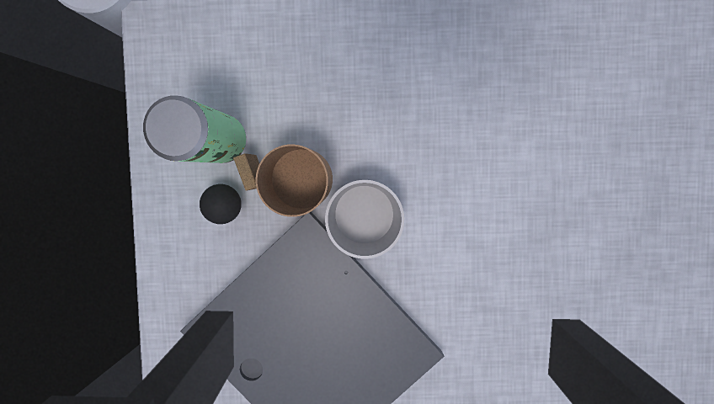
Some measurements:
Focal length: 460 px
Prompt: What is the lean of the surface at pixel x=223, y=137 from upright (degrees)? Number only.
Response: 0

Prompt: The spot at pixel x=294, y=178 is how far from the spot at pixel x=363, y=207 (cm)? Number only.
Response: 8.2

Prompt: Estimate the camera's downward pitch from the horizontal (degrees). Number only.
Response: 86

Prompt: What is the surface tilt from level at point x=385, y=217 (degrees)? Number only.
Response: 0

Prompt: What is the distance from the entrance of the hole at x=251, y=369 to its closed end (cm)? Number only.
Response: 0.6

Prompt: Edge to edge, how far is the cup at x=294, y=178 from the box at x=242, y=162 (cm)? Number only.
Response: 0.5

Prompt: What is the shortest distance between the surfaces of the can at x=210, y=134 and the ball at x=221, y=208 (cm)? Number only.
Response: 2.2

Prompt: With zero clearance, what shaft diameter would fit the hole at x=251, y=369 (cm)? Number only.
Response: 2.6

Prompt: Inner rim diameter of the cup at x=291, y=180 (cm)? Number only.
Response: 6.5

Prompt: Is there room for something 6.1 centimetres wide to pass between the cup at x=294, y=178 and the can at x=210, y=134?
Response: No.

